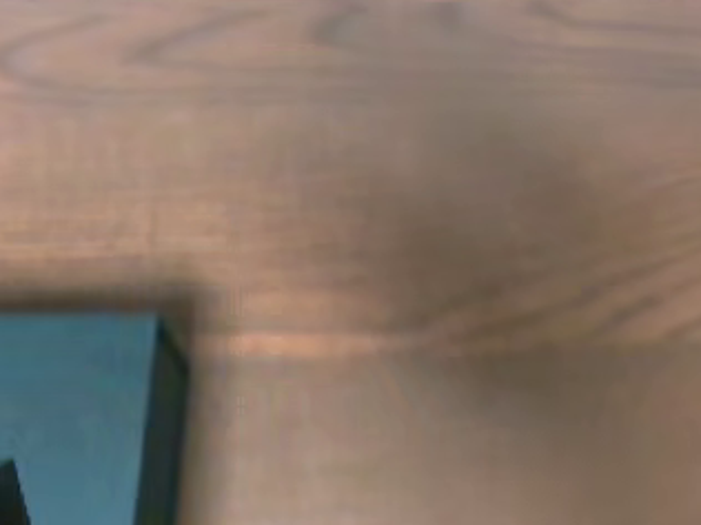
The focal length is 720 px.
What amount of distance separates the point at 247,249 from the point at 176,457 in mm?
137

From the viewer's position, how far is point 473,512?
38.7cm

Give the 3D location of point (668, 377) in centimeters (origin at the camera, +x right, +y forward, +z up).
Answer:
(18.8, 42.0, -6.8)

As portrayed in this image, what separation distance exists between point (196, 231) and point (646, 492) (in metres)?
0.31

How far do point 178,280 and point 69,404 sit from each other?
0.431ft

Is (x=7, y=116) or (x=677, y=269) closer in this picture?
(x=677, y=269)

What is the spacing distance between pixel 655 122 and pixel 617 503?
26.6cm

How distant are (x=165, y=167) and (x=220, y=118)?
0.05m

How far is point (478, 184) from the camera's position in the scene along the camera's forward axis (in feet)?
1.57

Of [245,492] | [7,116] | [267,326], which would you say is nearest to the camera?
[245,492]

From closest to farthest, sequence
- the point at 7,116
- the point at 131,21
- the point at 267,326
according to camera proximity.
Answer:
1. the point at 267,326
2. the point at 7,116
3. the point at 131,21

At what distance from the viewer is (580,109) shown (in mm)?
508

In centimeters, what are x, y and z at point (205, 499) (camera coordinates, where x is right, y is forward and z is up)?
(-7.8, 39.1, -12.8)

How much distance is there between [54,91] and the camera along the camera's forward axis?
514mm

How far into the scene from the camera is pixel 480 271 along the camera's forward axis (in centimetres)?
45.2

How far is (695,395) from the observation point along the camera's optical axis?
41.6 centimetres

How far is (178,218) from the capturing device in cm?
46.8

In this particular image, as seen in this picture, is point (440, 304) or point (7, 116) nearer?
point (440, 304)

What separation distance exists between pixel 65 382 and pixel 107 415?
1.06 inches

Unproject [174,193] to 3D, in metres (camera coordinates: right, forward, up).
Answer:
(-0.116, 0.477, 0.045)

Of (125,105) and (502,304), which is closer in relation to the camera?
(502,304)

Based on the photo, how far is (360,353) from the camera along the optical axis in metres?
0.43

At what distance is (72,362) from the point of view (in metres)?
0.34
